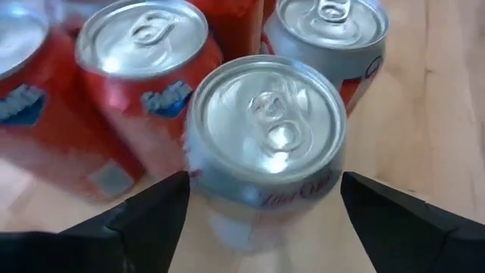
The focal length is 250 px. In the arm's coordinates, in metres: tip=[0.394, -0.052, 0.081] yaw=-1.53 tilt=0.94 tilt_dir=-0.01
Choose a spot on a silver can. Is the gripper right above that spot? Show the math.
Silver can: at (265, 144)
Spot straight below the gripper: (267, 181)
Error right in the image ≈ -0.005 m
Error up in the image ≈ 0.000 m
Image right, in the arm's axes = (cos(yaw), sin(yaw)) = (cos(-1.53), sin(-1.53)) = (0.041, -0.999)
Image up, in the arm's axes = (-sin(yaw), cos(yaw)) = (0.999, 0.041)
Move = error right × image right + error up × image up = -0.005 × (0.041, -0.999) + 0.000 × (0.999, 0.041) = (0.000, 0.005) m
Target = tip + move = (0.394, -0.052) + (0.000, 0.005) = (0.394, -0.047) m
Distance to move = √(0.000² + 0.005²) = 0.005 m
Lined up (within 0.02 m)? 0.005 < 0.02, so yes
